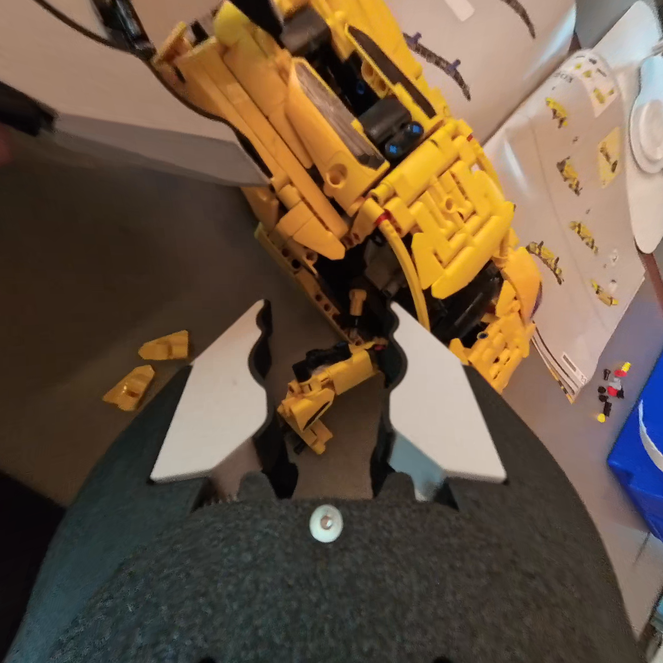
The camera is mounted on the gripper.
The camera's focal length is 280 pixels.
The point at column 154, row 323 to the point at column 325, row 453, how far?
Options: 505mm | 254mm | 1006mm | 127mm
-> 127mm
depth of the point at column 658, row 362 relative to the point at column 325, row 453, how much more
Options: 82mm | 168mm
-> 168mm
distance from the point at column 144, row 52 to the point at column 658, row 362?
Options: 372mm | 877mm | 571mm
-> 571mm
Please give distance of the point at column 100, row 481 from the point at column 622, row 77.
Options: 1033mm | 503mm
-> 503mm
